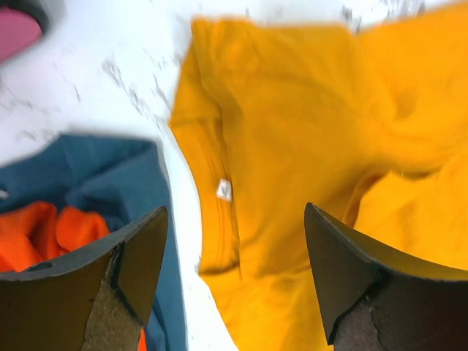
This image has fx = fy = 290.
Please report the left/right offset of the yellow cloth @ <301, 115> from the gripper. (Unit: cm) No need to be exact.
right by 5
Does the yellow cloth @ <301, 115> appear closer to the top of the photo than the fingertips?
yep
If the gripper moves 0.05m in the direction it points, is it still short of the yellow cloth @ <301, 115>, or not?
yep
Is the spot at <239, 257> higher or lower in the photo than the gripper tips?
lower
